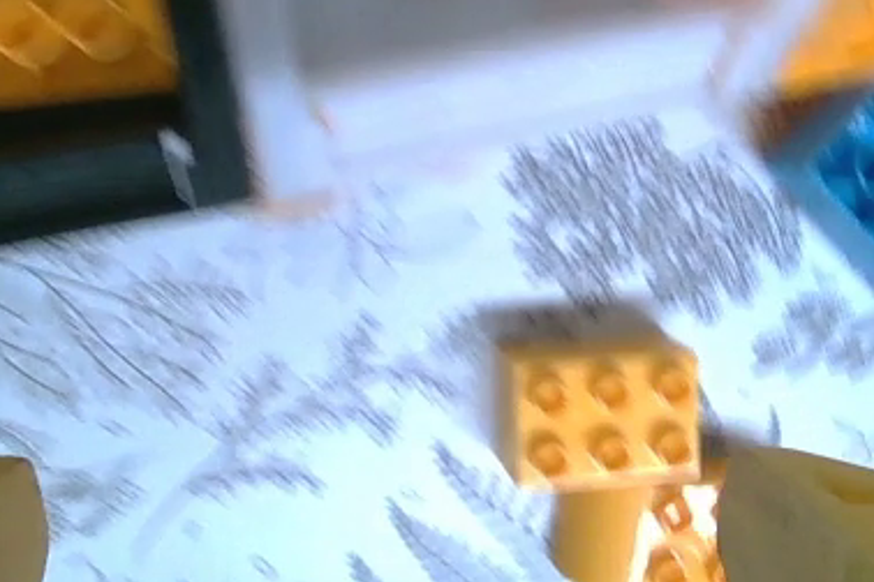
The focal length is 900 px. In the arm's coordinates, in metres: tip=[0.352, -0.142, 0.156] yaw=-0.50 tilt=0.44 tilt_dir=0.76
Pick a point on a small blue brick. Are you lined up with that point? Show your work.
Small blue brick: pixel (868, 167)
Going straight down, the gripper lands at: (300, 279)
Error right in the picture ~ 0.145 m
Error up in the picture ~ 0.025 m
Picture right, in the arm's axes = (cos(yaw), sin(yaw)) = (cos(-0.50), sin(-0.50)) = (0.878, -0.479)
Picture up, in the arm's axes = (-sin(yaw), cos(yaw)) = (0.479, 0.878)
Move = error right * picture right + error up * picture up = 0.145 * (0.878, -0.479) + 0.025 * (0.479, 0.878) = (0.139, -0.048) m
Goal = tip + move = (0.352, -0.142) + (0.139, -0.048) = (0.491, -0.190) m
Length of the move = sqrt(0.139**2 + (-0.048)**2) = 0.147 m
Lined up (within 0.02 m)? 0.147 >= 0.02, so no
